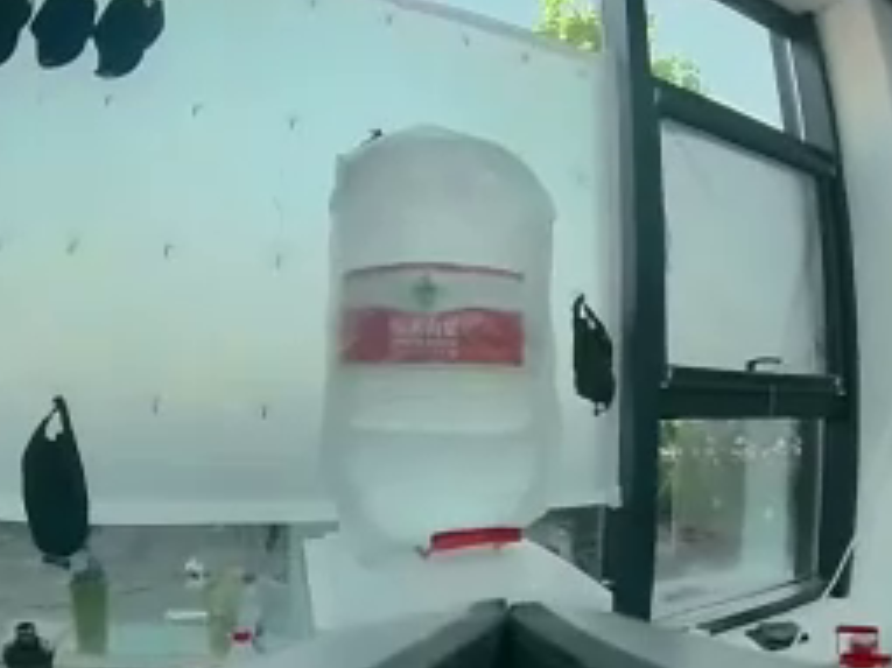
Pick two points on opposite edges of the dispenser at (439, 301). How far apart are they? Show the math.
Physical size ≈ 43.3 cm
Edge pixels: (439, 131), (439, 536)
Apparent size = 536 − 131 = 405 px
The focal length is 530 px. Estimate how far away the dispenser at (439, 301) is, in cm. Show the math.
Distance from the camera = focal length × physical size ÷ apparent size = 530 × 43.3 ÷ 405 = 56.7 cm
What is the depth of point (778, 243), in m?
1.605
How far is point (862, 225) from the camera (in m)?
1.634
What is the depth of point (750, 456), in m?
1.539
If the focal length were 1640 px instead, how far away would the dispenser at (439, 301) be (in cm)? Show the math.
Distance from the camera = focal length × physical size ÷ apparent size = 1640 × 43.3 ÷ 405 = 175.3 cm
